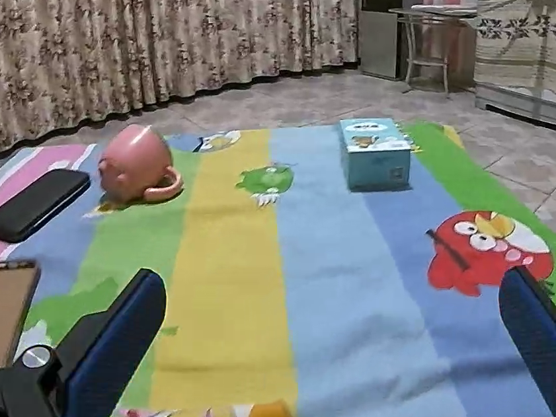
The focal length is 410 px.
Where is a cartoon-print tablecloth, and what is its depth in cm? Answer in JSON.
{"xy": [330, 267], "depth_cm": 33.5}
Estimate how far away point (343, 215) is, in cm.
40.8
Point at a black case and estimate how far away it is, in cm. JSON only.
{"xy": [36, 204], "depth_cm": 39.4}
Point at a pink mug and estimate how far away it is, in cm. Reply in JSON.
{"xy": [135, 168], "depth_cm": 41.9}
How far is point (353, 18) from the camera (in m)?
3.126
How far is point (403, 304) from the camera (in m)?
0.290
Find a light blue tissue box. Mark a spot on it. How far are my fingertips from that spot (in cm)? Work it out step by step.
Where the fingertips would meet: pixel (328, 264), depth ≈ 13.1 cm
Light blue tissue box: pixel (375, 154), depth ≈ 44.9 cm
Ahead = object depth - fingertip depth = 44.9 - 13.1 = 31.8 cm
Right of the fingertips ≈ 5.0 cm
Down from the fingertips ≈ -3.8 cm
Total distance = √(ahead² + right² + down²) = √(31.8² + 5.0² + (-3.8)²) = 32.4 cm
